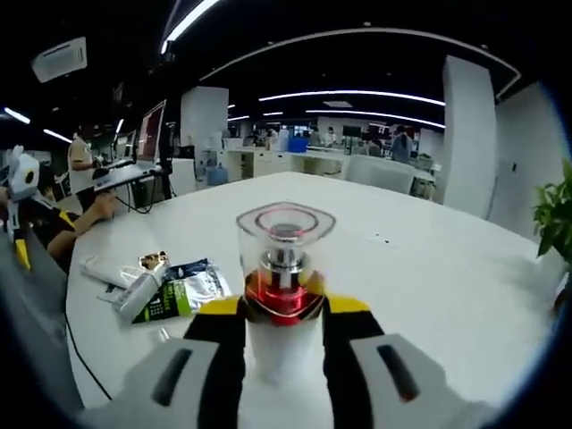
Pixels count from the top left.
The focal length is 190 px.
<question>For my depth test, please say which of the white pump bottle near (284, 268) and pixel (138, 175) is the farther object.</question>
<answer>pixel (138, 175)</answer>
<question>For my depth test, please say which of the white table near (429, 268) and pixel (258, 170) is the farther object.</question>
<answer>pixel (258, 170)</answer>
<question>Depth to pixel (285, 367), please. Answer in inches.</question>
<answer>3.9 inches</answer>
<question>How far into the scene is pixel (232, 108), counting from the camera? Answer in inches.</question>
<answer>204.6 inches</answer>
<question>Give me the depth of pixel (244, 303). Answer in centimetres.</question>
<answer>9.5 centimetres</answer>
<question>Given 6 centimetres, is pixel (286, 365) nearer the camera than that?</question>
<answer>nope</answer>
